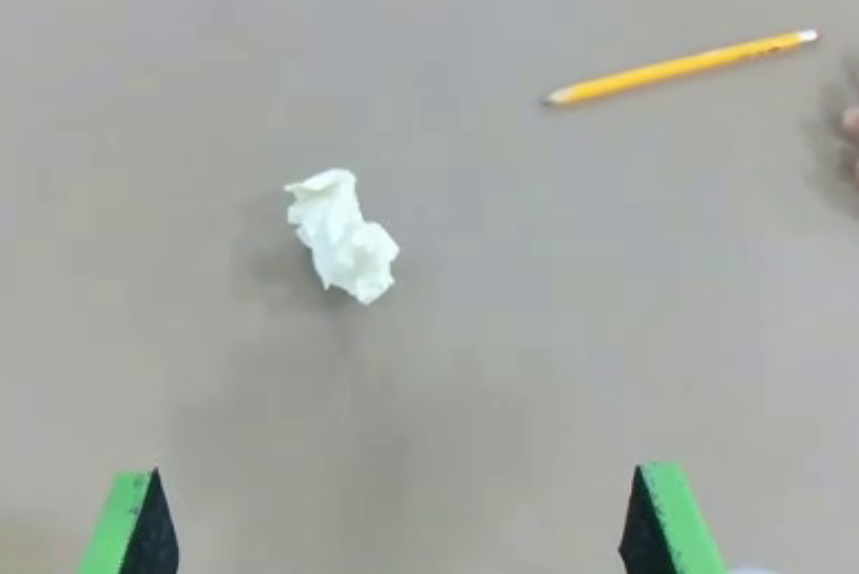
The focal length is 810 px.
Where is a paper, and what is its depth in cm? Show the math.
Position in the image: (353, 251)
Endpoints: (309, 180), (378, 295)
Apparent size = √((378 − 309)² + (295 − 180)²) = 134 px
Real size ≈ 6.1 cm
Depth = focal length × real size ÷ apparent size = 810 × 6.1 ÷ 134 = 36.9 cm
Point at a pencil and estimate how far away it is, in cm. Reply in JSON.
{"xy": [730, 54], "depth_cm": 41.2}
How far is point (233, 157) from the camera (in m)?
0.381
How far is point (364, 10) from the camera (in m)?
0.399
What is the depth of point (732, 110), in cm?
41.4
